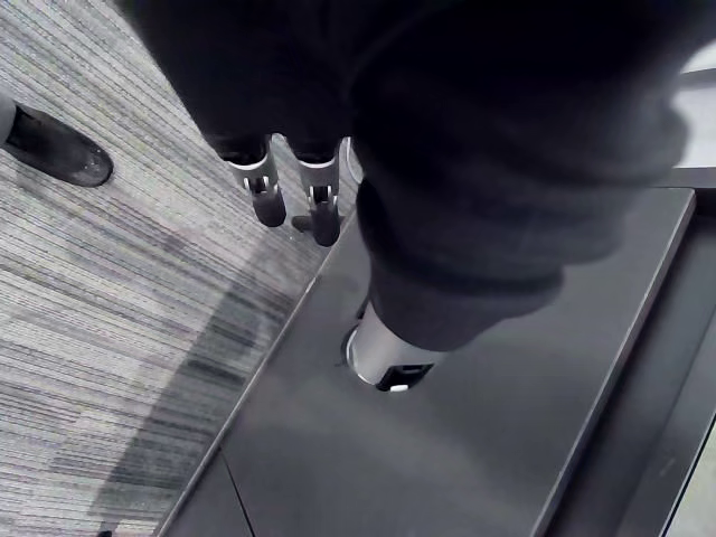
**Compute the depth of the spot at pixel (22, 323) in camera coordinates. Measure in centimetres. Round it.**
Approximately 48 cm

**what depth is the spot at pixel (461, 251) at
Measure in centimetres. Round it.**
Approximately 7 cm

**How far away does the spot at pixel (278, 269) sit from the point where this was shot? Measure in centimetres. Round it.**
Approximately 68 cm

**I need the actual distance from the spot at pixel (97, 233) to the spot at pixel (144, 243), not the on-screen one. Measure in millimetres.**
Approximately 59 mm

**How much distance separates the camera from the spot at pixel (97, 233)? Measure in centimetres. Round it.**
Approximately 50 cm

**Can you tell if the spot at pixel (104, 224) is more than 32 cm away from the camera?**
Yes

